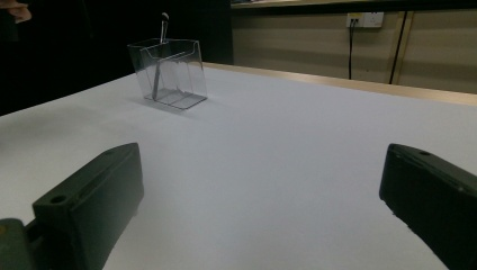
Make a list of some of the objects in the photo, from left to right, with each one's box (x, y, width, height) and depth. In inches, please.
1. clear plastic container: [128, 38, 79, 71], 15.1 in
2. white power outlet: [346, 12, 18, 15], 49.2 in
3. black power cord: [349, 19, 9, 61], 50.1 in
4. white power outlet: [362, 12, 22, 16], 48.3 in

